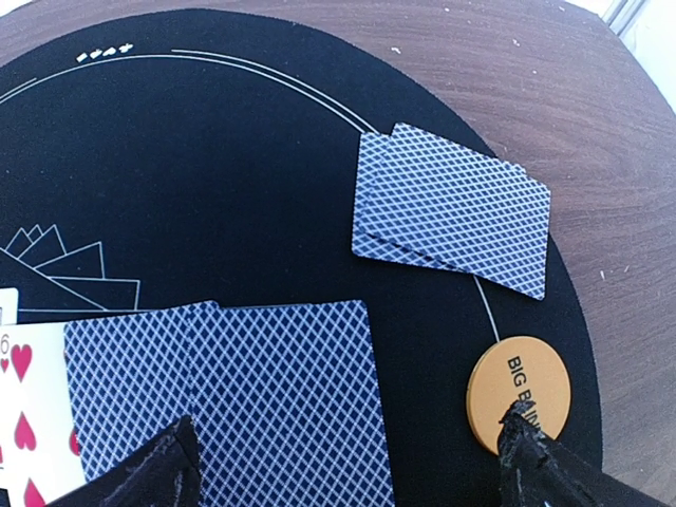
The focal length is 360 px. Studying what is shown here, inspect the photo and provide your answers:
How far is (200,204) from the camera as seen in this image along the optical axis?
0.134 metres

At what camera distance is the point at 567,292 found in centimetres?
14.0

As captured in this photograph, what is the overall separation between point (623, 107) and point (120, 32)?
38.6cm

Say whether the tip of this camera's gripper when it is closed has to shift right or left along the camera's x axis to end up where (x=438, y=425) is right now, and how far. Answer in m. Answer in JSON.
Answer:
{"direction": "right", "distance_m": 0.032}

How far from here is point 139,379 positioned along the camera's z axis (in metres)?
0.104

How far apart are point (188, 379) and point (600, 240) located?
203mm

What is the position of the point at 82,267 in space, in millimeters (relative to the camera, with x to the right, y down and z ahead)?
(-103, 7, 117)

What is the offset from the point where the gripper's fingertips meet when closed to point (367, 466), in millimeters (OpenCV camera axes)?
(6, 17, 11)

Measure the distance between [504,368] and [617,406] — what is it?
3.01 inches

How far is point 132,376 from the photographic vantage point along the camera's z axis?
104 millimetres

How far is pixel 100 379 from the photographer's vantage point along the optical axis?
0.331 ft

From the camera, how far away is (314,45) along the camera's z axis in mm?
180

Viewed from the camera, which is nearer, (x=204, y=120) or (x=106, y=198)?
(x=106, y=198)

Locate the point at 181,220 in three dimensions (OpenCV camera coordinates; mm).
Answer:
(-63, -12, 130)

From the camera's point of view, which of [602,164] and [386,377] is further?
[602,164]

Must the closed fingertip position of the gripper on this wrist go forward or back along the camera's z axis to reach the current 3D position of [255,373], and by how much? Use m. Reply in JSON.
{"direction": "forward", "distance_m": 0.019}

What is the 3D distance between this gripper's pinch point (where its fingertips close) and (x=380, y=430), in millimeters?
20

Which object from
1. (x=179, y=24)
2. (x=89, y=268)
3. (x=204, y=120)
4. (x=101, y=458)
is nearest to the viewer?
(x=101, y=458)

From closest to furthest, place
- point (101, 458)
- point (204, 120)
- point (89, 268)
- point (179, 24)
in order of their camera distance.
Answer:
point (101, 458) → point (89, 268) → point (204, 120) → point (179, 24)

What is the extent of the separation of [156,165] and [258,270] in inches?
2.67

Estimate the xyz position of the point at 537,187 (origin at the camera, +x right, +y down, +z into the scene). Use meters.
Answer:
(0.096, -0.031, 0.157)

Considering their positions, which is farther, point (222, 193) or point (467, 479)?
point (222, 193)

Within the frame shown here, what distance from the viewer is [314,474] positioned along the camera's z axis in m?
0.101

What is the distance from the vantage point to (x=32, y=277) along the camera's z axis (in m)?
0.111

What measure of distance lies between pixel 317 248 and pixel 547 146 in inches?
5.86

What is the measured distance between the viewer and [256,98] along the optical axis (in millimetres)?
159

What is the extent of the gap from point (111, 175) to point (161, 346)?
0.264ft
